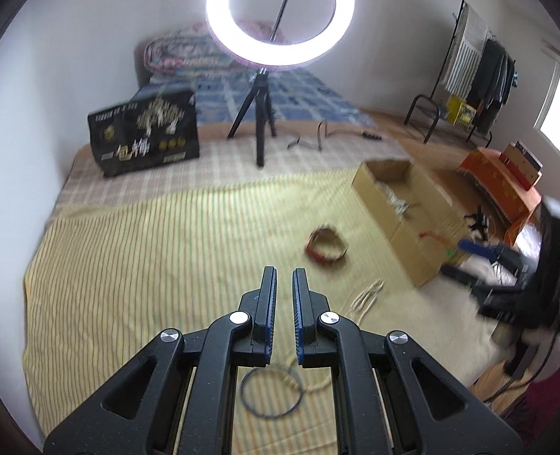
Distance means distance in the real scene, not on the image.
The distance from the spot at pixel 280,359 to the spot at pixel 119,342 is 21 centimeters.
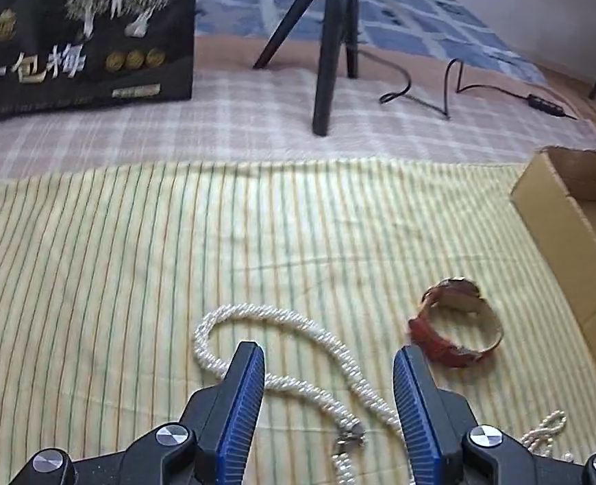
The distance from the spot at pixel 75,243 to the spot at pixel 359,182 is 23 centimeters.
